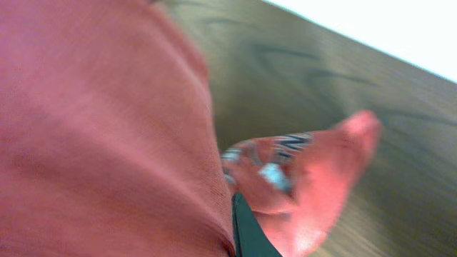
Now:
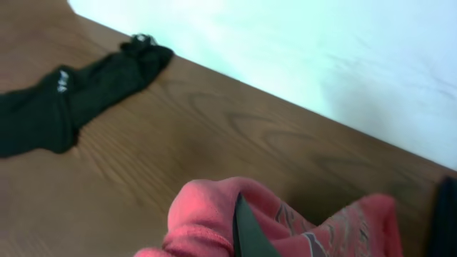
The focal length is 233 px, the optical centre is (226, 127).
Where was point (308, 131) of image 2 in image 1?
[367, 74]
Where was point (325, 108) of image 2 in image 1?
[395, 42]
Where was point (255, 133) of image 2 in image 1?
[293, 74]
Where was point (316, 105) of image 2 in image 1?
[383, 36]
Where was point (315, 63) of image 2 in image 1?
out of view
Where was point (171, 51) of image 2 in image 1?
out of view
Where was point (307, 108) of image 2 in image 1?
[366, 42]
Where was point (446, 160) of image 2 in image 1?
out of view
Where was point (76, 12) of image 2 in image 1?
out of view
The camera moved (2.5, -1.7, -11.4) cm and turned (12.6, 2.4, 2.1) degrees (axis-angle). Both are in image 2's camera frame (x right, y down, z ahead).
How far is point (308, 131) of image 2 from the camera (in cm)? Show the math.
Same point in image 1: (367, 74)
Lens distortion: small
Without the rotation = (367, 74) rotated by (-12.6, -2.4, -2.1) degrees = (349, 122)
Shift in x = 349 - 308 = 41 px
Pixels from centre = 349 - 226 = 123 px
Depth = (focal length * move right - pixels from centre * move ahead) / shift = (233 * 2.5 - 123 * (-11.4)) / 41 = (582.5 - (-1402.2)) / 41 = 1984.7 / 41 = 48.4 cm
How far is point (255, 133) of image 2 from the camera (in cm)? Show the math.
Same point in image 1: (293, 74)
Lens distortion: small
Without the rotation = (293, 74) rotated by (-12.6, -2.4, -2.1) degrees = (280, 124)
Shift in x = 280 - 255 = 25 px
Pixels from centre = 280 - 226 = 54 px
Depth = (focal length * move right - pixels from centre * move ahead) / shift = (233 * 2.5 - 54 * (-11.4)) / 25 = (582.5 - (-615.6)) / 25 = 1198.1 / 25 = 47.9 cm
